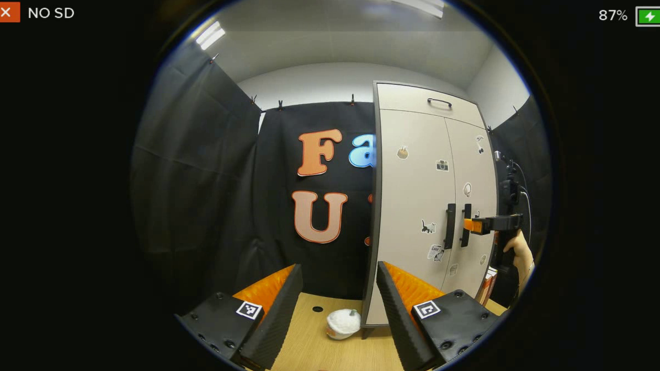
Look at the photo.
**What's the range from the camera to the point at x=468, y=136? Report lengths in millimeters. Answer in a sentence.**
The point at x=468, y=136 appears at a camera distance of 440 mm.

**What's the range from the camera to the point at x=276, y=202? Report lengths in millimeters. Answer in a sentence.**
The point at x=276, y=202 appears at a camera distance of 1211 mm.

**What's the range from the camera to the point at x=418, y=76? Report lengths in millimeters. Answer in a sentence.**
The point at x=418, y=76 appears at a camera distance of 1731 mm.

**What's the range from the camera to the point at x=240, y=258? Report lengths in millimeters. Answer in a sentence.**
The point at x=240, y=258 appears at a camera distance of 1017 mm.

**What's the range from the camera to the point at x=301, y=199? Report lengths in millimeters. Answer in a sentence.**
The point at x=301, y=199 appears at a camera distance of 1097 mm.

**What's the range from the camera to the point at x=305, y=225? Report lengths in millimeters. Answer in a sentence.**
The point at x=305, y=225 appears at a camera distance of 1066 mm.

